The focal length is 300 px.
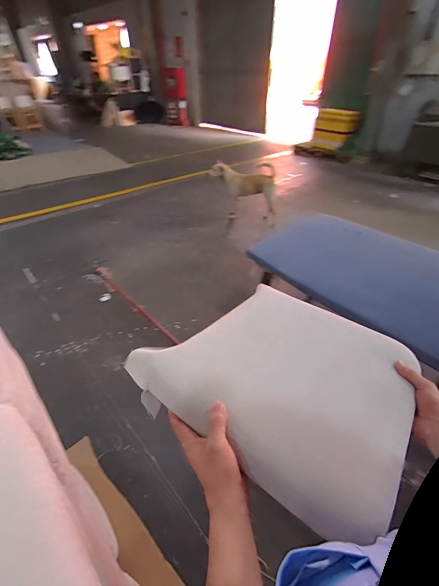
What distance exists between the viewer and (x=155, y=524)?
1.211m

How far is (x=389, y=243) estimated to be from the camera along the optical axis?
1468 mm

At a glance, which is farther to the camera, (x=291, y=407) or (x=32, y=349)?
(x=32, y=349)

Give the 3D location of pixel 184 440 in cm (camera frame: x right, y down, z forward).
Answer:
(-5.3, 22.2, 44.6)

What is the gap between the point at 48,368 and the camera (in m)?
1.831

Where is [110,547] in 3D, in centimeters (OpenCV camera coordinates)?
(-37.4, 87.5, 101.8)

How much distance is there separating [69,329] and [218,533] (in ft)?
6.795

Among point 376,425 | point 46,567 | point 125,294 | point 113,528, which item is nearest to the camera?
point 46,567

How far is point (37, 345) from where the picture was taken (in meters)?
2.020

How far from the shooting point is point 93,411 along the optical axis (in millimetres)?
1633

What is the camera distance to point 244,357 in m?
0.566

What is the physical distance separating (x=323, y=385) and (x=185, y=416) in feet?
0.826

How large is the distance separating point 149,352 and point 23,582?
0.312 metres

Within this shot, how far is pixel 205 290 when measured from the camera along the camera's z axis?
87.80 inches

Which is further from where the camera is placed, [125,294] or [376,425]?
[125,294]

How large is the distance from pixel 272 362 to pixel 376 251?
112.4cm

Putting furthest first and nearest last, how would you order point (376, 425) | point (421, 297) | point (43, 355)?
point (43, 355) → point (421, 297) → point (376, 425)

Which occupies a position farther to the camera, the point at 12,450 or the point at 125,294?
the point at 125,294

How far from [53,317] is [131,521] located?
5.282 feet

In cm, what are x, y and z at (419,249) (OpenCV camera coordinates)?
(97.5, -21.0, 143.8)

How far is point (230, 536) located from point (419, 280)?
1.375 m

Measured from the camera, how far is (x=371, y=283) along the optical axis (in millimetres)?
1345

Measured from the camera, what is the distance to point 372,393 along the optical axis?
52.6 centimetres
